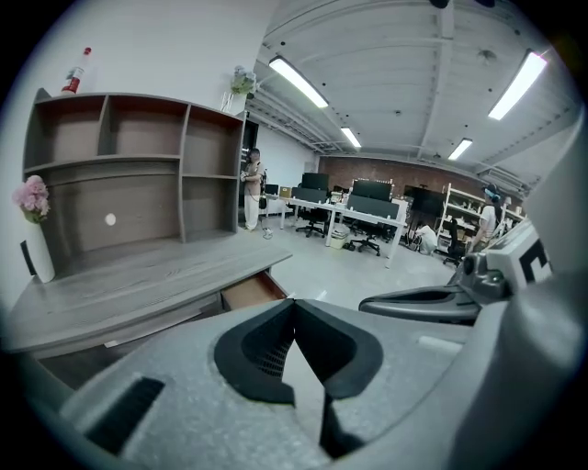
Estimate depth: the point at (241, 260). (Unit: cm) 45 cm
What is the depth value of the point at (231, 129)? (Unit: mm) 572 mm
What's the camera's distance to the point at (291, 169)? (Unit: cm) 464 cm
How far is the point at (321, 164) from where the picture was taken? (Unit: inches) 212 in
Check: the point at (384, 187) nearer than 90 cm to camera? no
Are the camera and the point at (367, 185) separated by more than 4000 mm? no
